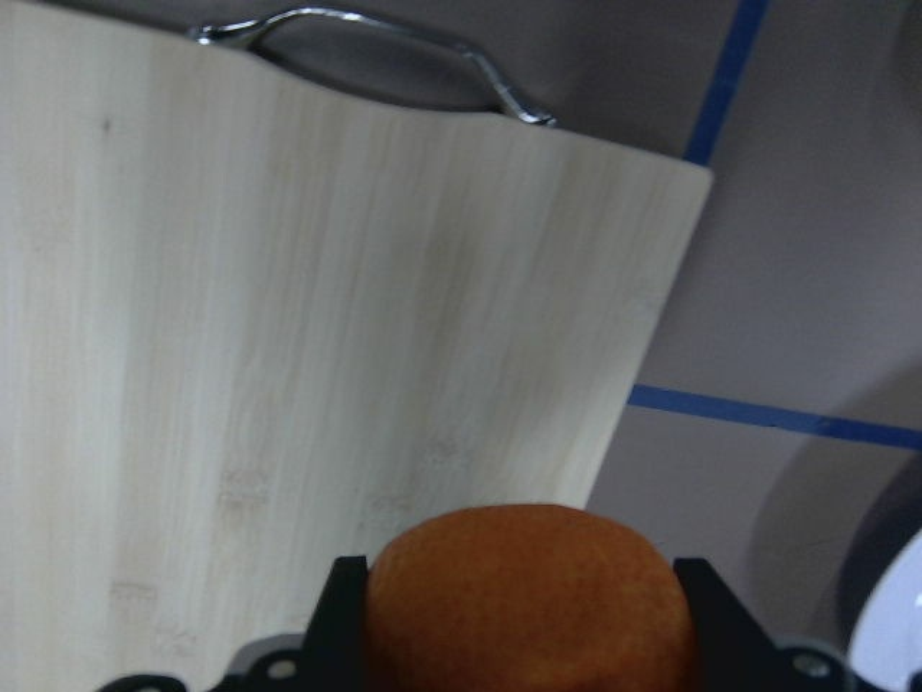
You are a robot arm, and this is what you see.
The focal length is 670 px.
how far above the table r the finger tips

~117 millimetres

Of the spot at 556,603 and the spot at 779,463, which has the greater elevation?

The spot at 556,603

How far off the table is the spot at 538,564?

~141 millimetres

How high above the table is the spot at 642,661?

~159 millimetres

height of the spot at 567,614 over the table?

~152 millimetres

